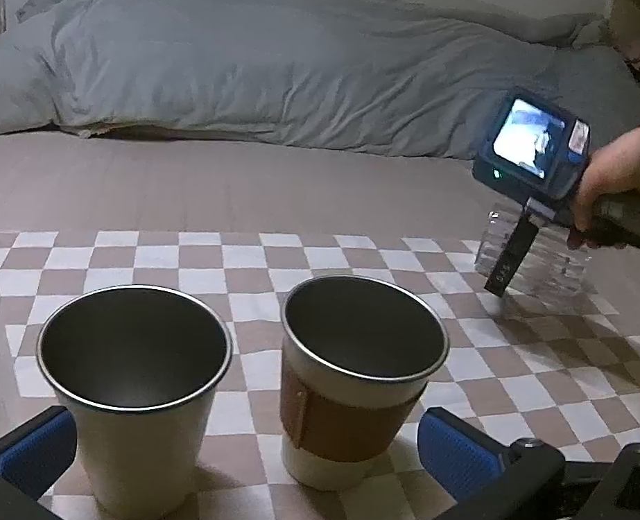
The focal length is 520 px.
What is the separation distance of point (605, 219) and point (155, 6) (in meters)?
0.991

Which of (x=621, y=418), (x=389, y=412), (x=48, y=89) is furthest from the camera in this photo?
(x=48, y=89)

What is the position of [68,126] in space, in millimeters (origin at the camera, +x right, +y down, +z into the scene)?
(-479, -267, 897)

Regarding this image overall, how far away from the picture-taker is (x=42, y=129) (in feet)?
2.943

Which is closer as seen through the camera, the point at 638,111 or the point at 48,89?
the point at 48,89

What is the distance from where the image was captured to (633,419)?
14.49 inches

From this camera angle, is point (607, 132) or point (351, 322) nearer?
point (351, 322)

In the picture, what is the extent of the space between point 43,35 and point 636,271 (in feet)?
3.978

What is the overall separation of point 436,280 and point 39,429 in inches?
17.15

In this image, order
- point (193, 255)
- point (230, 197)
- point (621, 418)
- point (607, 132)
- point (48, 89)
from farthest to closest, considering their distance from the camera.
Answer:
point (607, 132) → point (48, 89) → point (230, 197) → point (193, 255) → point (621, 418)

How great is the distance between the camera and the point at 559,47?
4.828 ft

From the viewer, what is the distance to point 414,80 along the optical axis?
1155 millimetres

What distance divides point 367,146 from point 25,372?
35.88 inches

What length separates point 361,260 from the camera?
1.674 feet

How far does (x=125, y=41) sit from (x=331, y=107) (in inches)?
17.54

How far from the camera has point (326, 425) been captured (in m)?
0.239

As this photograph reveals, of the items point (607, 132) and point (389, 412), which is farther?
point (607, 132)

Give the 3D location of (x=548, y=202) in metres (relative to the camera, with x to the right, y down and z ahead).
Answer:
(0.178, -0.045, 0.373)

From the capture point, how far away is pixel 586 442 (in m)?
0.339

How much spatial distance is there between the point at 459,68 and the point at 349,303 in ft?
3.657

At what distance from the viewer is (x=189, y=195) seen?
77.1 centimetres

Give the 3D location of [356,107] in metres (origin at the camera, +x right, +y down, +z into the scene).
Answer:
(0.082, -0.325, 1.075)

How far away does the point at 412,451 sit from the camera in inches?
12.26
